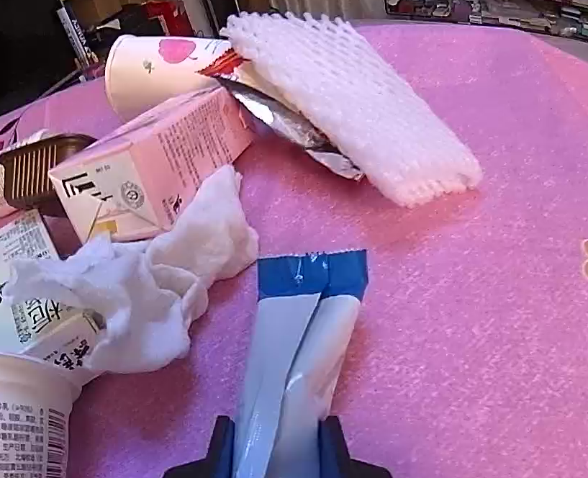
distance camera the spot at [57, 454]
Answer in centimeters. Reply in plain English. The depth of the spot at [57, 454] is 11 centimeters.
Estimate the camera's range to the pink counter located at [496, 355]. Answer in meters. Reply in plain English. Looking through the camera, the pink counter located at [496, 355] is about 0.14 meters away.
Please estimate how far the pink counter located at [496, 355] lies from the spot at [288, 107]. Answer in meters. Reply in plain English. The distance from the pink counter located at [496, 355] to the spot at [288, 107] is 0.15 meters.
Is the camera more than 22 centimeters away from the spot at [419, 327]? No
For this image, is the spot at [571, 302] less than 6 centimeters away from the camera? No
